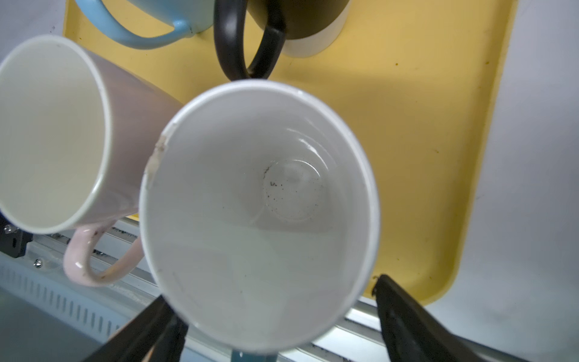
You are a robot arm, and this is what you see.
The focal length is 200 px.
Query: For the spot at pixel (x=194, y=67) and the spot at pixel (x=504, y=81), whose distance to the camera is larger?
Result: spot at pixel (x=194, y=67)
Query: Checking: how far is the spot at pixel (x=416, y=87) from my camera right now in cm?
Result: 14.5
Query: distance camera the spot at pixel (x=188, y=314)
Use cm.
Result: 6.2
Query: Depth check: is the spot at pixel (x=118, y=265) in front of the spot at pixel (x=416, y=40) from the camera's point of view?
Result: yes
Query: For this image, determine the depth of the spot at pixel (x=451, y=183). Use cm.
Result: 13.9
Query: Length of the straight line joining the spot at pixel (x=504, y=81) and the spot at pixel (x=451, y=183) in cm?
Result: 7.2
